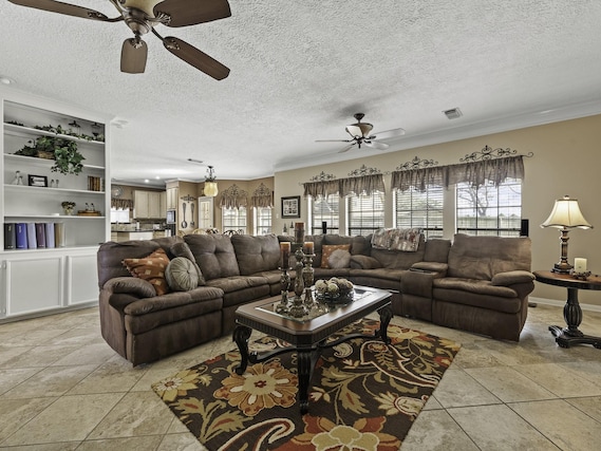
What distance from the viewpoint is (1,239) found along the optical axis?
3.55 metres

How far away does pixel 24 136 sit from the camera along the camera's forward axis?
401 centimetres

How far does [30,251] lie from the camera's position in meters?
3.69

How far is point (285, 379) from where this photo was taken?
2.20 meters

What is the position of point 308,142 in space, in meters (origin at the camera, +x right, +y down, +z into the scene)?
(0.18, -1.64, 5.71)

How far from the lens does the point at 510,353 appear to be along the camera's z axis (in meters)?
2.57

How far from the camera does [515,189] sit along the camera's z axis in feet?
14.2

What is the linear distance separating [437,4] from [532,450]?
9.26 ft

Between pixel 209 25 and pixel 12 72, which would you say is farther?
pixel 12 72

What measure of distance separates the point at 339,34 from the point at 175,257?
8.96 ft

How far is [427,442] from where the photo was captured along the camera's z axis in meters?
1.55

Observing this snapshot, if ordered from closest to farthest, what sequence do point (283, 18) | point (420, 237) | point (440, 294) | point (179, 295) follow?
point (283, 18) < point (179, 295) < point (440, 294) < point (420, 237)

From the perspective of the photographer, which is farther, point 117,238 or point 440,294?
point 117,238

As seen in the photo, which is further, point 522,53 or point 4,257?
point 4,257

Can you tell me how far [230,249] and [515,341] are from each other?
340 cm

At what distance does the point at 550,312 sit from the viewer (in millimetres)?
3681

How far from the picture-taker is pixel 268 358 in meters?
2.33

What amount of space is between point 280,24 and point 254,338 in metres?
2.88

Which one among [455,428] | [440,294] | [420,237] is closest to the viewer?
[455,428]

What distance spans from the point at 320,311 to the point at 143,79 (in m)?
3.12

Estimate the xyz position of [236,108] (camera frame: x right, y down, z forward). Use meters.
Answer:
(-0.87, -1.61, 4.03)

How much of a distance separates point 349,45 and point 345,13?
0.41 metres

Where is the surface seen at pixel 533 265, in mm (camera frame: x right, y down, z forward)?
(3431, 587, 4132)
